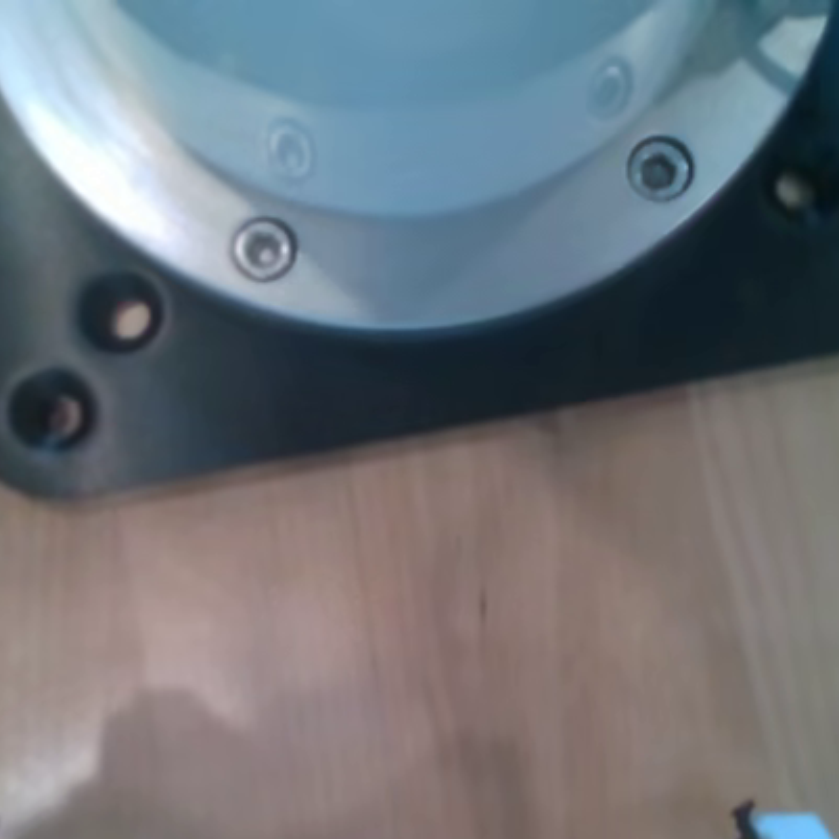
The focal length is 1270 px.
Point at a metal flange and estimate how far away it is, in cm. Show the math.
Pixel: (404, 273)
Edges: (49, 164), (741, 164)
Size in pixels = 741 - 49 = 692 px
True size ≈ 8.9 cm
Depth = focal length * true size / size in pixels = 1270 * 8.9 / 692 = 16.3 cm
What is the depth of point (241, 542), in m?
0.186
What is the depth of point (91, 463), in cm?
18.2
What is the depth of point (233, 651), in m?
0.184
